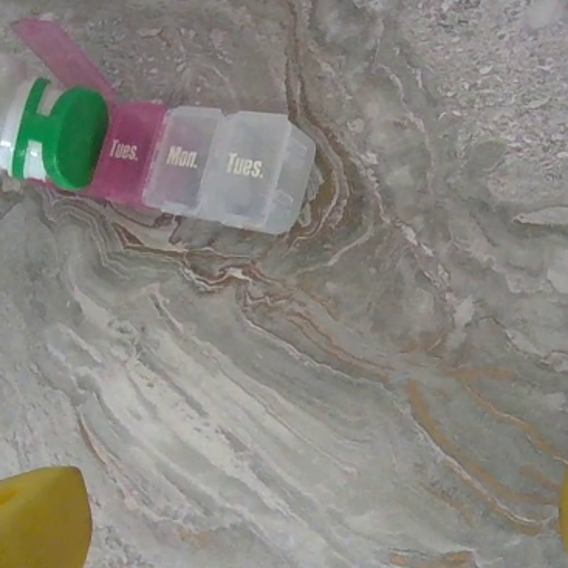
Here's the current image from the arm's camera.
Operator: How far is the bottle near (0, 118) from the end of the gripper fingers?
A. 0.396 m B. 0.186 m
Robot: B
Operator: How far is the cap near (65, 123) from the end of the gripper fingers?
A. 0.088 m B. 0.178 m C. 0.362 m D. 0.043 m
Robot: B
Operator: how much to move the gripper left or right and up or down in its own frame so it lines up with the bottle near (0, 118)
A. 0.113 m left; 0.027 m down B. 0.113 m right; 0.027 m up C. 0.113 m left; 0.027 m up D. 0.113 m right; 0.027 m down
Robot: C
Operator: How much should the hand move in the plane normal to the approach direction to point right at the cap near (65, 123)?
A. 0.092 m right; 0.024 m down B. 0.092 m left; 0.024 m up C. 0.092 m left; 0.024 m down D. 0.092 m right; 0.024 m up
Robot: B
